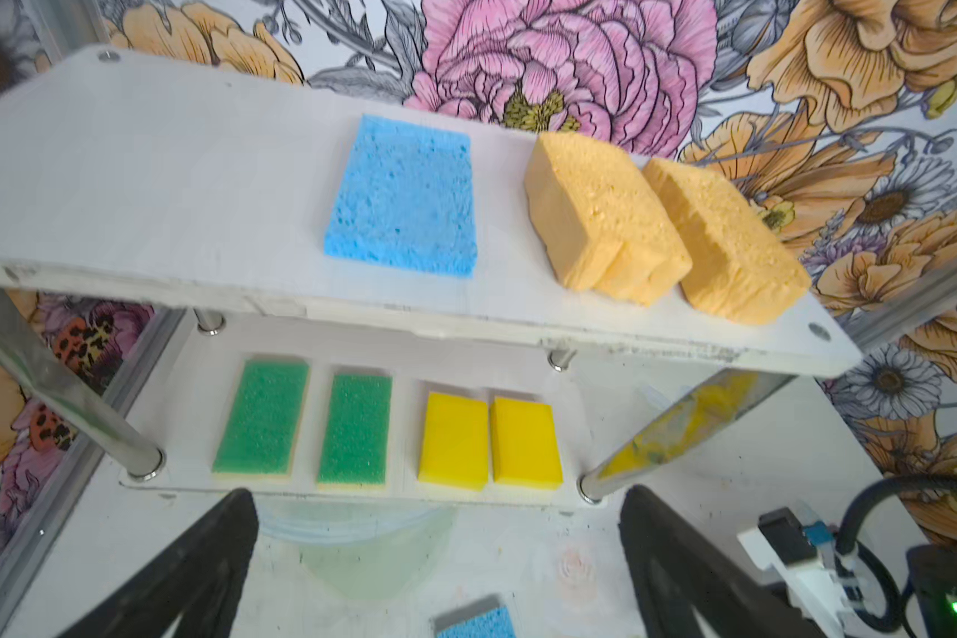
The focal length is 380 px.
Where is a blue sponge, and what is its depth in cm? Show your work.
Pixel: (401, 222)
Opposite edges: (341, 184), (472, 207)
Apparent size = √((472 - 341)² + (207 - 184)²) = 133 px
Real size ≈ 7.1 cm
Distance = focal length × real size / apparent size = 380 × 7.1 / 133 = 20.3 cm
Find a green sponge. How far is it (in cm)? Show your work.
Pixel: (263, 419)
Opposite edges: (231, 411), (297, 424)
Apparent size = √((297 - 231)² + (424 - 411)²) = 67 px
Real size ≈ 6.7 cm
Distance = focal length × real size / apparent size = 380 × 6.7 / 67 = 38.0 cm
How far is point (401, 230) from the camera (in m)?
0.187
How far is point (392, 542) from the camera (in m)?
0.416
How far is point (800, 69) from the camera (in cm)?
40.7
